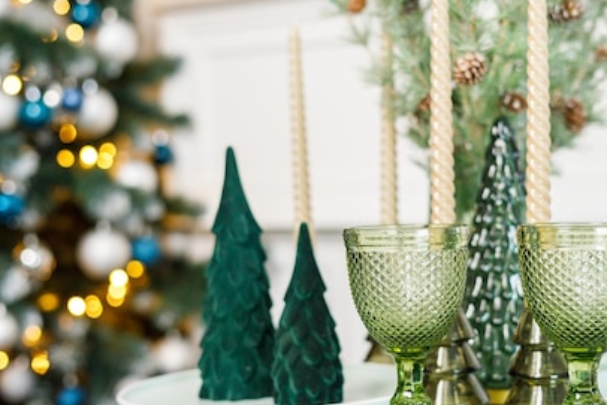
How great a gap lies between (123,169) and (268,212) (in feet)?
1.12

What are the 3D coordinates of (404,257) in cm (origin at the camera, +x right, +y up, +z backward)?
(8, -4, -81)

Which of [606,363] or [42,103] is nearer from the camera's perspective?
[606,363]

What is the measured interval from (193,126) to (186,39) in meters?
0.23

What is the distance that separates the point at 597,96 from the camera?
3.76ft

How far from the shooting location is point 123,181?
2286 mm

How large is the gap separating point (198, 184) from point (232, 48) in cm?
33

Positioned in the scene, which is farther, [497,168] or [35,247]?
[35,247]

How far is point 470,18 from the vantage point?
106 centimetres

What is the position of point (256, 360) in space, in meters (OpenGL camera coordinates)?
(-0.05, -0.15, -1.02)

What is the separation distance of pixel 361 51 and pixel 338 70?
0.07 m

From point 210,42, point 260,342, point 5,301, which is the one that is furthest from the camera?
point 210,42

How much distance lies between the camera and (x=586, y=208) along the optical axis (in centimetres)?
190

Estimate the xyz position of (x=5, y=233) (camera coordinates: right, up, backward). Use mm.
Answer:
(-626, -66, -2264)

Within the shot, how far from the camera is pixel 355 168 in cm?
227

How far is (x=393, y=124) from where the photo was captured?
1.18m

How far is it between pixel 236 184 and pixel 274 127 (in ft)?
4.59

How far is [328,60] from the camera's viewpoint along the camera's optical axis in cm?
229

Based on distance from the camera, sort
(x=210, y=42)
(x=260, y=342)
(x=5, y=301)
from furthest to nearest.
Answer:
(x=210, y=42), (x=5, y=301), (x=260, y=342)

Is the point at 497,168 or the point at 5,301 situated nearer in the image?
the point at 497,168

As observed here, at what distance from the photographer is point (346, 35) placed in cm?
218

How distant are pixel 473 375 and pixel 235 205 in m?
0.29

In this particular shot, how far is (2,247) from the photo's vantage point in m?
2.24
